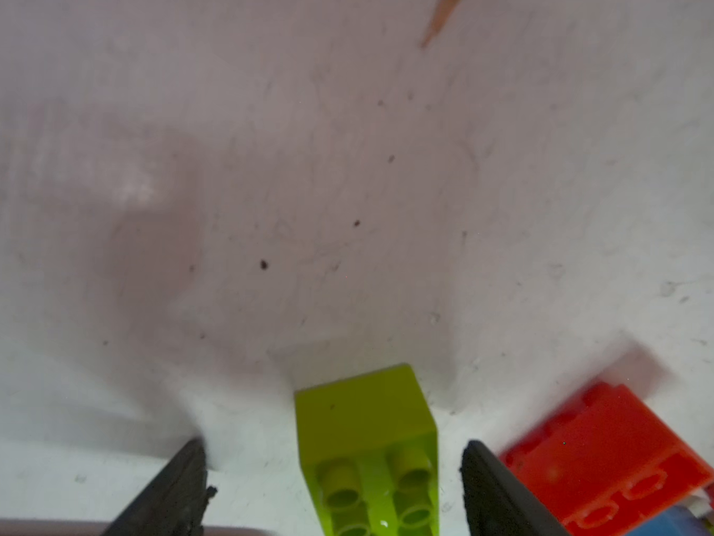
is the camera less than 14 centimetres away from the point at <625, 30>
Yes.
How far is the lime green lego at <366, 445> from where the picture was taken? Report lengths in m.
0.079 metres.
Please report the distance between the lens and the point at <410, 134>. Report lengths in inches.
2.6 inches.
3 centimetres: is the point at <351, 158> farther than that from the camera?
Yes.
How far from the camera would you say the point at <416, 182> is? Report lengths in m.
0.071 metres.
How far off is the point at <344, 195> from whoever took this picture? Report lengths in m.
0.069 metres.
